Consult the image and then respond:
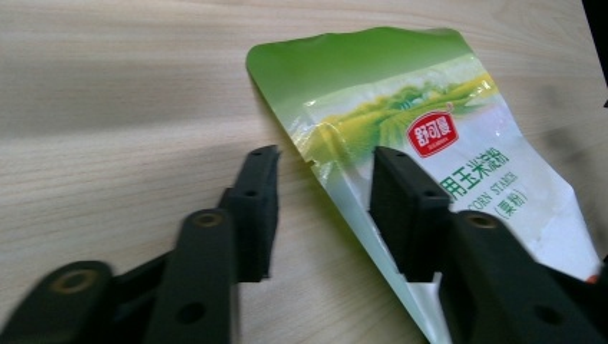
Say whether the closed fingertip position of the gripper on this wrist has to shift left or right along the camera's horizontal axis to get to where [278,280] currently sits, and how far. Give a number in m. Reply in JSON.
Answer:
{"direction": "left", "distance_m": 0.019}

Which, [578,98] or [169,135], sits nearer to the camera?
[169,135]

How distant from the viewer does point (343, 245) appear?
13.5 centimetres

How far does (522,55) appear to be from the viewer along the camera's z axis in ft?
0.92

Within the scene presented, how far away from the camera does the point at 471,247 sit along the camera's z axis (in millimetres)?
64

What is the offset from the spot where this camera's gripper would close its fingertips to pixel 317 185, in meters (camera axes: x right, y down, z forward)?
(-0.004, 0.004, 0.018)

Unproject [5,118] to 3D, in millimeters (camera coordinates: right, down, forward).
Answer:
(-79, -14, 81)

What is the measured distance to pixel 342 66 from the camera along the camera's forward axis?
0.481ft

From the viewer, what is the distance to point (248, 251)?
0.08m

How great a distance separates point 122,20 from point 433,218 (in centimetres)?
11.3

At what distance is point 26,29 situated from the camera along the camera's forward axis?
0.09 metres

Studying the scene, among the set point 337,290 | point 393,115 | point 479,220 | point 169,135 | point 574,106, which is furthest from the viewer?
point 574,106

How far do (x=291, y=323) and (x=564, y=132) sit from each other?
33.8 centimetres

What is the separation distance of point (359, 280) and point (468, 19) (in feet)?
0.70

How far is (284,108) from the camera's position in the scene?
0.420ft

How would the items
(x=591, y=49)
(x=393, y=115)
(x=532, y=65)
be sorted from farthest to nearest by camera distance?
(x=591, y=49) → (x=532, y=65) → (x=393, y=115)

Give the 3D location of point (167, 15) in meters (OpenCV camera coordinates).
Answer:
(-0.048, -0.056, 0.109)

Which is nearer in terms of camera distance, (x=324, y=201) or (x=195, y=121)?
(x=195, y=121)

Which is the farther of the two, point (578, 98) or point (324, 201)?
point (578, 98)

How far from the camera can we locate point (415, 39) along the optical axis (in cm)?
18.1

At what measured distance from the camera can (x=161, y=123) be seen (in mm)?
103

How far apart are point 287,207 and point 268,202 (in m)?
0.04

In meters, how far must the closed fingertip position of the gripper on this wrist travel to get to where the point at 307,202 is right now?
0.02

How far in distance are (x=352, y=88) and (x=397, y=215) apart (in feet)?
0.25

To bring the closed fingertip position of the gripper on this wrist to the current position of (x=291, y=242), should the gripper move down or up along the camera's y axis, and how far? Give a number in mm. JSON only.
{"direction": "down", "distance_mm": 26}

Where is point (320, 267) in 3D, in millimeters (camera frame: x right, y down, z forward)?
(7, 39, 127)
